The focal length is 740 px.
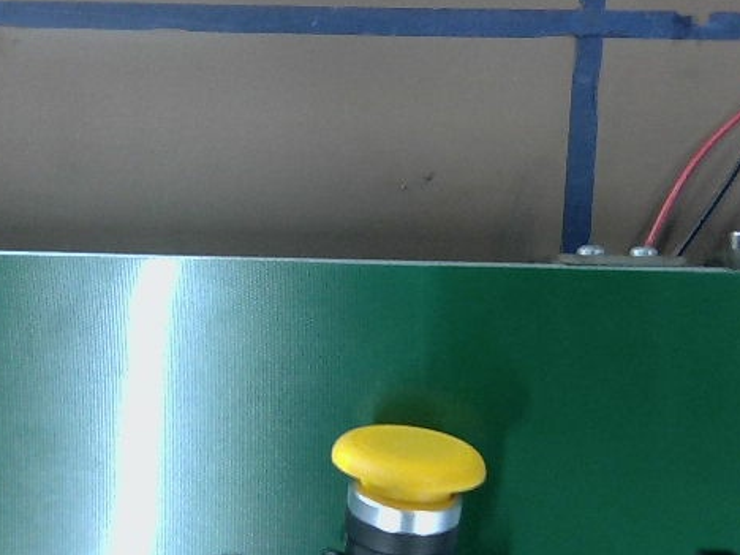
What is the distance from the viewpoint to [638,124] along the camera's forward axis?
0.861ft

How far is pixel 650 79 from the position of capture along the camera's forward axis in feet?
0.859

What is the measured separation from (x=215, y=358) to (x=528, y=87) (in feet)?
0.485

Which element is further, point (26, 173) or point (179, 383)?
point (26, 173)

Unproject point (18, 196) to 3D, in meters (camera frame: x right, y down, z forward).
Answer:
(-0.136, -0.031, 0.295)

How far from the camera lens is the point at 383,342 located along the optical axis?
0.681 feet

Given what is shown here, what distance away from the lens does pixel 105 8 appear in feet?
0.949

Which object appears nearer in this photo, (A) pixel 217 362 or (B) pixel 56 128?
(A) pixel 217 362

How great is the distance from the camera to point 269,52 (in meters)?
0.281

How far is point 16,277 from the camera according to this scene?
221 mm

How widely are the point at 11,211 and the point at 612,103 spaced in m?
0.232

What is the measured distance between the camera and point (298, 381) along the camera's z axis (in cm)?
21.1

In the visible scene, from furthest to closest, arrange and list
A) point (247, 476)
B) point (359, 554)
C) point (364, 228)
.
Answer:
point (364, 228) → point (247, 476) → point (359, 554)

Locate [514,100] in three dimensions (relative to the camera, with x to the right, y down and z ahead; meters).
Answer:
(0.053, -0.065, 0.268)

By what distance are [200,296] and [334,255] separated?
0.075m

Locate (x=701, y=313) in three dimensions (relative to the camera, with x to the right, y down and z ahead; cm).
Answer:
(9.0, 1.0, 19.4)

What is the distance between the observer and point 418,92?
273 millimetres

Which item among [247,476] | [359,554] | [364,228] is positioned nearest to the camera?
[359,554]

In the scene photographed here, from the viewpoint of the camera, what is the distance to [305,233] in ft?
0.917

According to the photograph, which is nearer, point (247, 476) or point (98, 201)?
point (247, 476)

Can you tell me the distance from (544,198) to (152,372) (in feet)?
0.485

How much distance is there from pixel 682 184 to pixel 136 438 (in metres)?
0.201

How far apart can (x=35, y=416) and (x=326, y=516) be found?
0.092m
